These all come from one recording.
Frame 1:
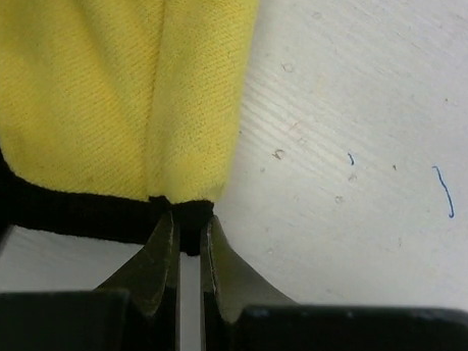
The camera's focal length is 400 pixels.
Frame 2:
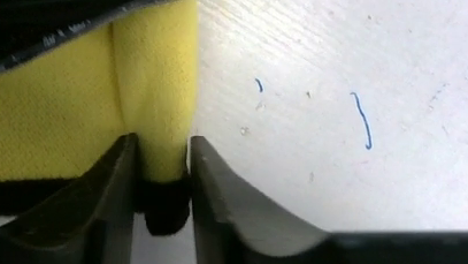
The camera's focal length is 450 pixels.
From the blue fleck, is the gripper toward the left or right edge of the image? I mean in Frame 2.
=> Left
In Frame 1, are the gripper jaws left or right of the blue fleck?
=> Left
